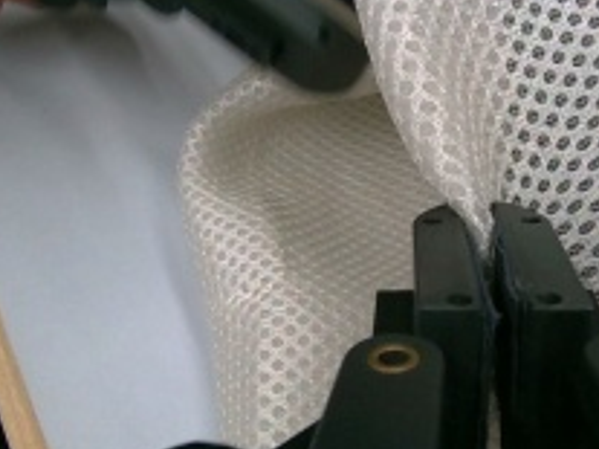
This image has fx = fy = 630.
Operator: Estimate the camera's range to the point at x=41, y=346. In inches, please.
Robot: 8.1 in
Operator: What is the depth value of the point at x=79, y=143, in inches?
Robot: 9.3 in
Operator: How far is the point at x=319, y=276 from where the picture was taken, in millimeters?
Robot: 167 mm
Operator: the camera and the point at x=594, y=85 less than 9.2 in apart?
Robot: yes
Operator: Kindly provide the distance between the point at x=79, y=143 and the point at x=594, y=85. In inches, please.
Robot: 6.9 in
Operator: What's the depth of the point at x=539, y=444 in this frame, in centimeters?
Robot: 7.3 cm
